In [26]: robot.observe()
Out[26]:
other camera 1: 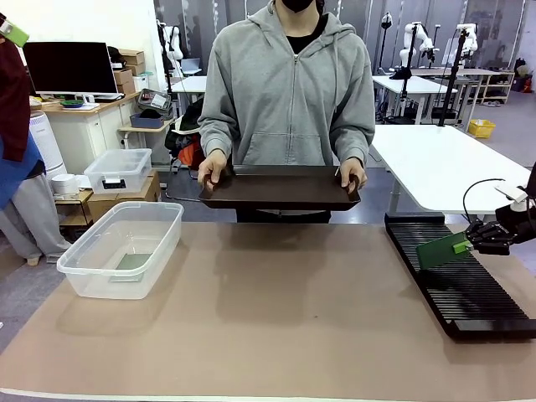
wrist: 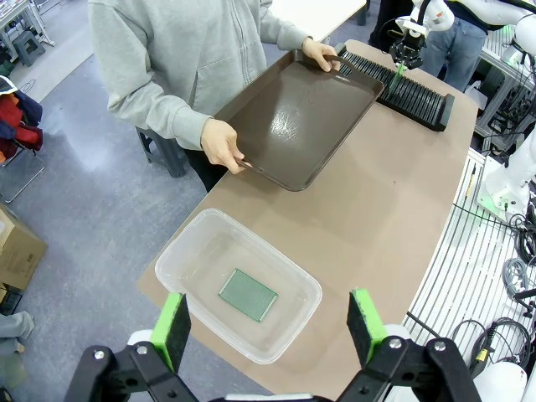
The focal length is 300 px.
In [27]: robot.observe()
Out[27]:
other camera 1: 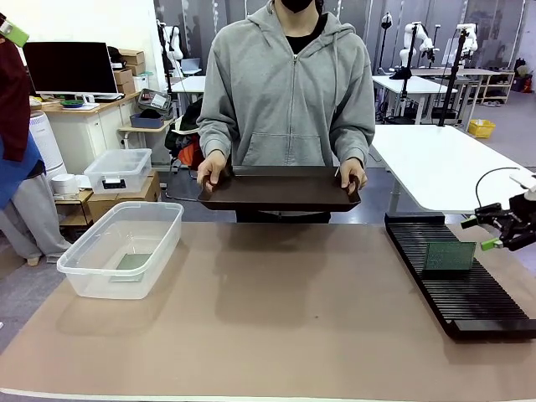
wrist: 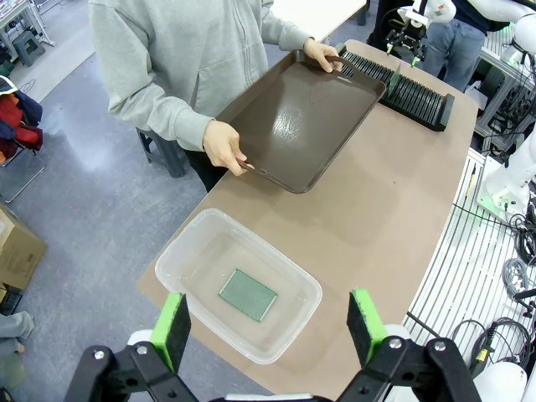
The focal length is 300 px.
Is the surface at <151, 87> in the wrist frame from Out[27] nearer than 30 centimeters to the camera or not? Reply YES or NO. NO
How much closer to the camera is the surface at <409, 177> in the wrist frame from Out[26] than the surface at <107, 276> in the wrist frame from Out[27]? 77.9 centimeters
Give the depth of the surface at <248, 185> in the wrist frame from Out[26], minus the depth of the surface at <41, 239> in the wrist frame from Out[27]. -87.6 centimeters
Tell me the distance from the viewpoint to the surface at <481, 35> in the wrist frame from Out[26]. 107.2 centimeters
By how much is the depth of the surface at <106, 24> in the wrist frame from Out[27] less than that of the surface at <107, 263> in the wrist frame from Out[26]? 116.2 centimeters
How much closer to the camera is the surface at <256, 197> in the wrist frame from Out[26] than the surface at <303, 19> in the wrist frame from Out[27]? 35.3 centimeters
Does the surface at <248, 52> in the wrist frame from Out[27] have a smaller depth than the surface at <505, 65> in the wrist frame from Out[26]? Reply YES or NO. YES
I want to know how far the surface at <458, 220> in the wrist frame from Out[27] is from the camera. 88.3 centimeters
